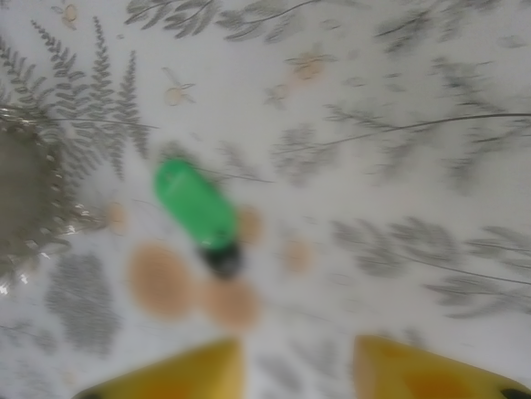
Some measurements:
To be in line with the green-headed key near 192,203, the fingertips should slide 1.8 inches to the left.
